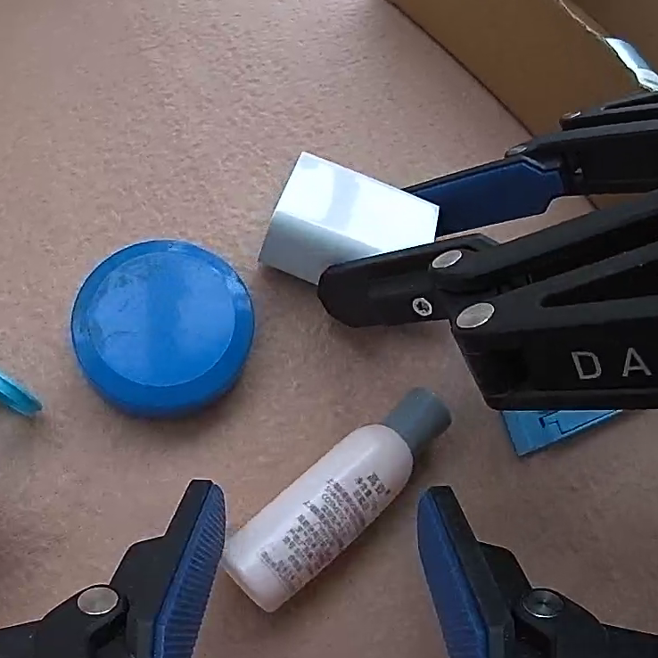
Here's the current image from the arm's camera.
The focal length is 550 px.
<question>Switching this landscape shot to portrait by rotating it 90 degrees to the left, is the blue round lid above or below the small pale pink bottle located at 320,514?</question>
<answer>Below</answer>
<question>If the image were flipped top to bottom before planning, on which side, left or right, would the blue round lid appear?</question>
<answer>Left</answer>
<question>Reading the image line by line, starting at the top like a page of text, which of the blue round lid or the small pale pink bottle located at 320,514 comes earlier?</question>
<answer>The blue round lid</answer>
